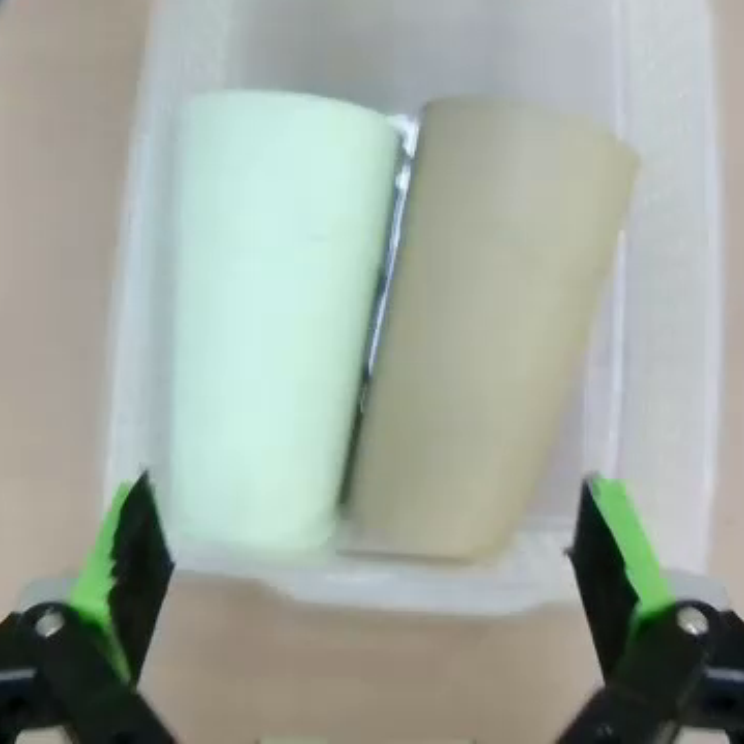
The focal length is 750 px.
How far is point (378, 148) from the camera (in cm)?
25.0
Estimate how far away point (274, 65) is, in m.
0.374
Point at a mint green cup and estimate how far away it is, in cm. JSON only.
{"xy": [280, 372], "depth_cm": 24.4}
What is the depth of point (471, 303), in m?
0.239
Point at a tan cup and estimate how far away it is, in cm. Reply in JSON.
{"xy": [496, 351], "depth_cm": 23.8}
